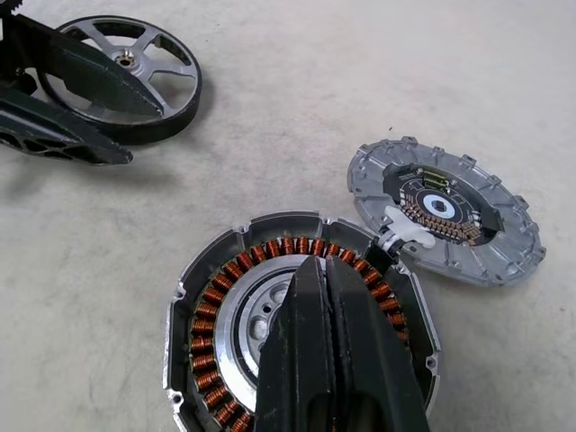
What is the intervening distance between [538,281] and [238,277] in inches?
4.93

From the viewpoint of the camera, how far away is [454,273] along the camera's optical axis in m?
0.13

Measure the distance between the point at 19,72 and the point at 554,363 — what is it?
25.0 centimetres

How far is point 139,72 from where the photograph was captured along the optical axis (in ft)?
0.59

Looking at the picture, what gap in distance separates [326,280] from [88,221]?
4.81 inches

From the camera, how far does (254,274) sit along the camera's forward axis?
0.12 meters

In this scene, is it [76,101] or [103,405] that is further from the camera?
[76,101]

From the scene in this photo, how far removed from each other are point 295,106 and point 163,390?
0.16 metres

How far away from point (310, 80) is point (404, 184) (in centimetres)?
10.4

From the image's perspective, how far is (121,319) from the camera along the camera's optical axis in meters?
0.14

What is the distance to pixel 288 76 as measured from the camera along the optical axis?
0.746 ft

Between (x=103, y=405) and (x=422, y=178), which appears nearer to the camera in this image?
(x=103, y=405)

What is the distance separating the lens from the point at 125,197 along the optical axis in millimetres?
167

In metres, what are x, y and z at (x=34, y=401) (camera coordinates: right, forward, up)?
(-0.084, 0.118, -0.063)

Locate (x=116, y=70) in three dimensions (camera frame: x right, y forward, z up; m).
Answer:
(-0.076, 0.159, 0.066)

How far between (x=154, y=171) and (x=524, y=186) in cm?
18.4

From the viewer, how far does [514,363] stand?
0.419 feet

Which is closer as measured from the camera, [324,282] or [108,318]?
[324,282]

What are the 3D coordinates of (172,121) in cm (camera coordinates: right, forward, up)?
(-5.5, 17.6, 4.7)

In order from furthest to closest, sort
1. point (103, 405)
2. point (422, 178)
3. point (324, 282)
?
point (422, 178) > point (103, 405) > point (324, 282)

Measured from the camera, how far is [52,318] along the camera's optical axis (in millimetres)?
135

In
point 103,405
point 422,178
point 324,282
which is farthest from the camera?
point 422,178

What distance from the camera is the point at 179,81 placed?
0.681ft
